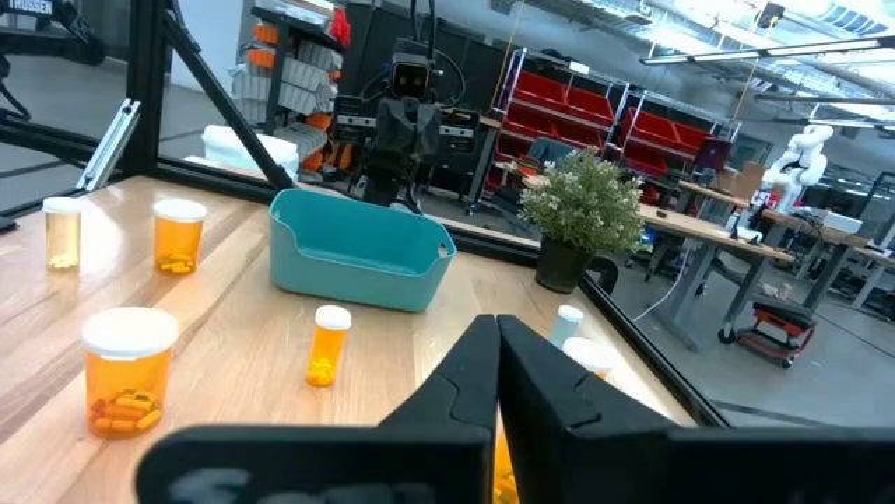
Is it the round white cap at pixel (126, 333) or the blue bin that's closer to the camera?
the round white cap
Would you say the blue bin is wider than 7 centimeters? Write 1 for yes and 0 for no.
1
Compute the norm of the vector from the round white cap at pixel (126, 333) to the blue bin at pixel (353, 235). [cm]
about 34.3 centimeters
